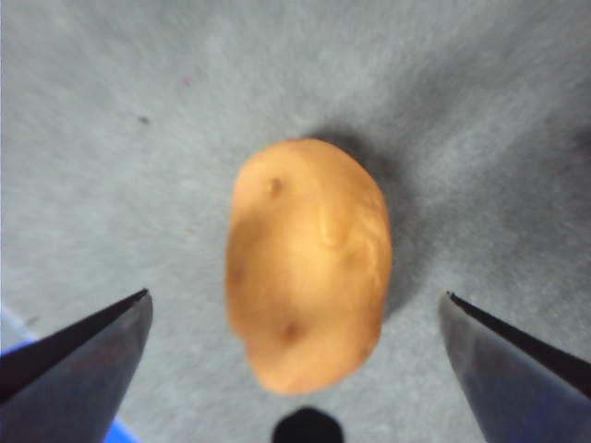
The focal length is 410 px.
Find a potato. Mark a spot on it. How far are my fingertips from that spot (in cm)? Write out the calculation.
Where the fingertips would meet: at (302, 300), depth ~ 13.4 cm
Potato: at (308, 258), depth ~ 12.7 cm
Forward = object depth - fingertip depth = 12.7 - 13.4 = -0.7 cm
Right of the fingertips ~ 0.2 cm
Down from the fingertips ~ -1.4 cm
Straight-line distance = sqrt(forward**2 + right**2 + down**2) = sqrt((-0.7)**2 + 0.2**2 + (-1.4)**2) = 1.6 cm
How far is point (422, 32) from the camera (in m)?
0.167
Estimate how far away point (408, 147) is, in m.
0.174
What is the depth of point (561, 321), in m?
0.176
